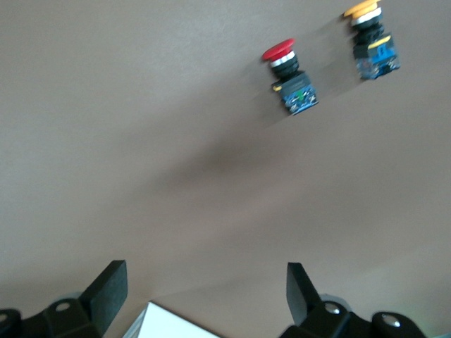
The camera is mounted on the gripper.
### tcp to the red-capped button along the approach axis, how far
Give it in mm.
Around 152 millimeters forward.

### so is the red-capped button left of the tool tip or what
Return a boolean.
False

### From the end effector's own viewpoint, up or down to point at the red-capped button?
It's up.

